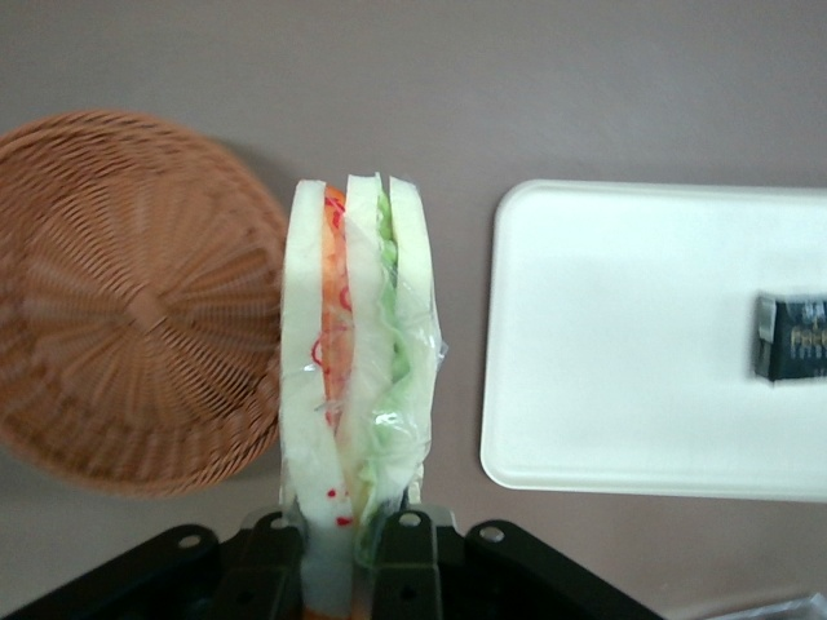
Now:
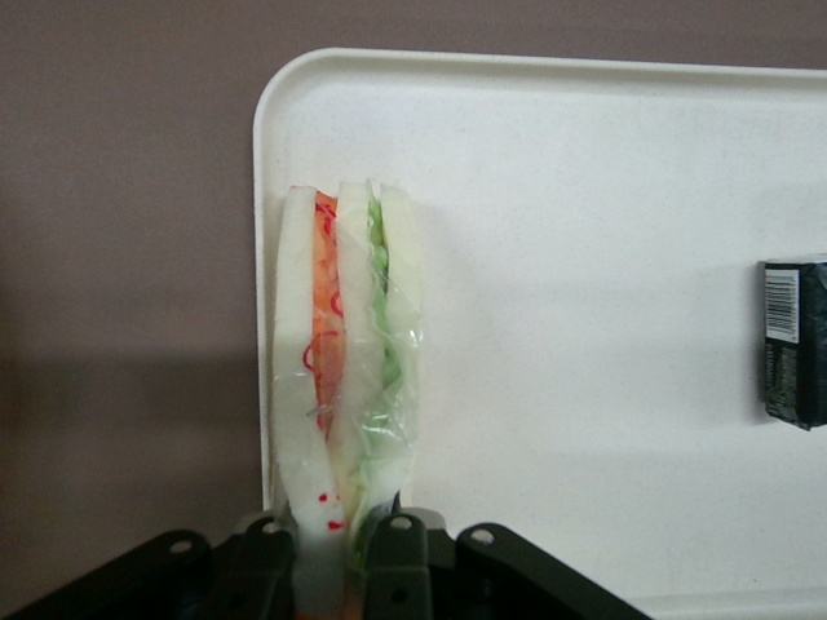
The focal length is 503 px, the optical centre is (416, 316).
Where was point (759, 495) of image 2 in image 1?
[747, 420]
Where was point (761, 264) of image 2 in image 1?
[758, 295]
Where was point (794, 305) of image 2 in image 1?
[772, 323]
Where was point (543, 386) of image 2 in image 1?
[631, 355]
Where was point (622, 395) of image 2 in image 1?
[673, 362]
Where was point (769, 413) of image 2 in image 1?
[756, 373]
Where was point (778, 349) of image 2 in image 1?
[762, 343]
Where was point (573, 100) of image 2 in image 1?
[661, 206]
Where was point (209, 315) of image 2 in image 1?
[462, 312]
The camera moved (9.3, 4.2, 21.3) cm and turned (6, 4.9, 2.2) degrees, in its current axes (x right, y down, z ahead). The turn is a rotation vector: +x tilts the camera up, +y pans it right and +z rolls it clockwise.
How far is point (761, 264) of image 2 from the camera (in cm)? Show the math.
Match in image 1: (758, 295)
Lens distortion: small
Without the rotation = (758, 295) rotated by (-6, -4.9, -2.2) degrees = (698, 336)
Shift in y = 336 - 264 = 72 px
Pixels from centre = 336 - 316 = 20 px
Depth = (focal length * move down - pixels from centre * move ahead) / shift = (503 * 4.2 - 20 * 21.3) / 72 = (2112.6 - 426) / 72 = 1686.6 / 72 = 23.4 cm
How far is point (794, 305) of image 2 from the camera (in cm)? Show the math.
Match in image 1: (772, 323)
Lens distortion: small
Without the rotation = (772, 323) rotated by (-6, -4.9, -2.2) degrees = (714, 362)
Shift in x = 714 - 794 = -80 px
Pixels from centre = 714 - 416 = 298 px
Depth = (focal length * move right - pixels from centre * move ahead) / shift = (503 * 9.3 - 298 * 21.3) / (-80) = (4677.9 - 6347.4) / (-80) = -1669.5 / (-80) = 20.9 cm
